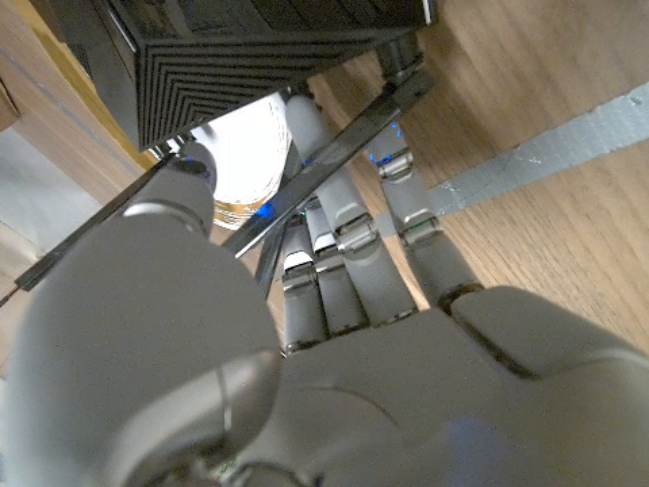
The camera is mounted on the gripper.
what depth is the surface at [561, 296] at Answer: approx. 18.2 cm
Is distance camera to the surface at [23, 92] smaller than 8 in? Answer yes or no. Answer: no
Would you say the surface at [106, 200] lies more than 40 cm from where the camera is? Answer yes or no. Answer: yes
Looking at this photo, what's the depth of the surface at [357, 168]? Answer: approx. 19.0 cm
